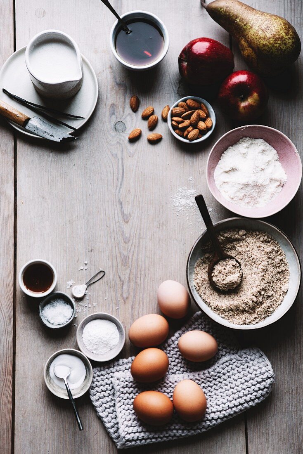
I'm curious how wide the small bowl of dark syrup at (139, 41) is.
85 millimetres

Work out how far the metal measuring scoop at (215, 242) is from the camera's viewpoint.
844 millimetres

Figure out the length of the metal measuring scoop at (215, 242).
135 millimetres

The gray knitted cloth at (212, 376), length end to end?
250 millimetres

